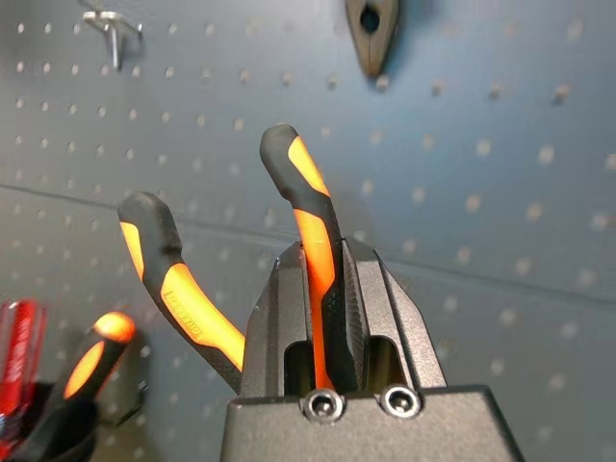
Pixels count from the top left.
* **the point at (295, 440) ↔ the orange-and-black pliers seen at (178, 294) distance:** 2.6 inches.
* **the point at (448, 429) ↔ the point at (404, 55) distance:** 7.8 inches.
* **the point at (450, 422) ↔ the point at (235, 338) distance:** 2.6 inches.
